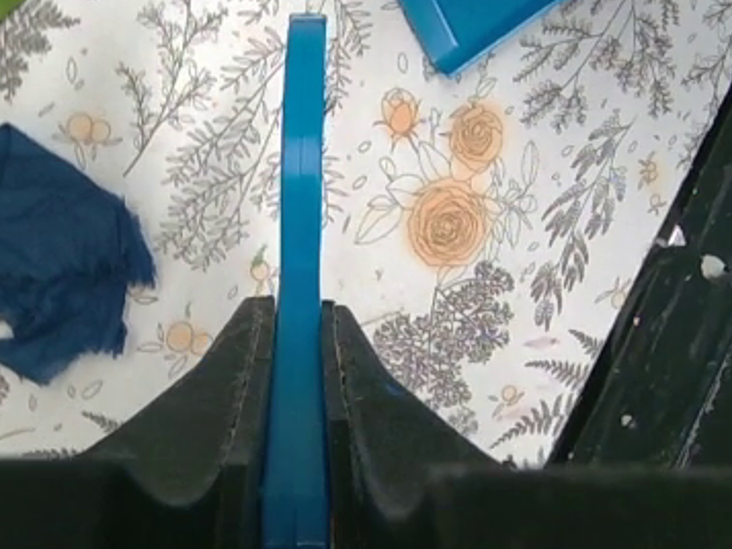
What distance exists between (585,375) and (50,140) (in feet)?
0.900

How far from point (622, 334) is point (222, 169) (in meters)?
0.223

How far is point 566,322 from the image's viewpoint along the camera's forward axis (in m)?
0.401

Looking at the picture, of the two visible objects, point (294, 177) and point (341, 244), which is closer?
point (294, 177)

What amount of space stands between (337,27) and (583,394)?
222 mm

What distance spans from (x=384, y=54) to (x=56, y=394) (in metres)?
0.196

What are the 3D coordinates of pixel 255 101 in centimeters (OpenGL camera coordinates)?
(-4.5, 7.1, -32.4)

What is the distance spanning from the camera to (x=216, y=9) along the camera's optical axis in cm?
31.1

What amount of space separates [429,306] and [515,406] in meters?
0.071

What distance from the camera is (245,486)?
76mm

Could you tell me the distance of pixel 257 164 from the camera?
1.083 feet

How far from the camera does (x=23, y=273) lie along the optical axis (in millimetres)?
291

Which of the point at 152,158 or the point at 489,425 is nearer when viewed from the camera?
the point at 152,158

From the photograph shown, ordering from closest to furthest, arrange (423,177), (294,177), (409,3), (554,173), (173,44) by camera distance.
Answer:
(294,177) → (173,44) → (409,3) → (423,177) → (554,173)

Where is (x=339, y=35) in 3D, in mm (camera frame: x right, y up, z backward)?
(-11, 100, -331)

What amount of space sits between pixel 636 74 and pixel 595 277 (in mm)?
99

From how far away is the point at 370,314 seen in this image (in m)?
0.362

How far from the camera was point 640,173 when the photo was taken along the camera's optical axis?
0.400 meters

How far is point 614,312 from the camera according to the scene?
409 millimetres

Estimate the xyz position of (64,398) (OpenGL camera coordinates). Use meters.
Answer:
(-0.122, -0.050, -0.321)

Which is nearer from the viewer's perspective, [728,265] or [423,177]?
[423,177]

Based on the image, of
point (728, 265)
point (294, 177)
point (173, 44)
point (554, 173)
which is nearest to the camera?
point (294, 177)

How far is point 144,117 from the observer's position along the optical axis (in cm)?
31.0
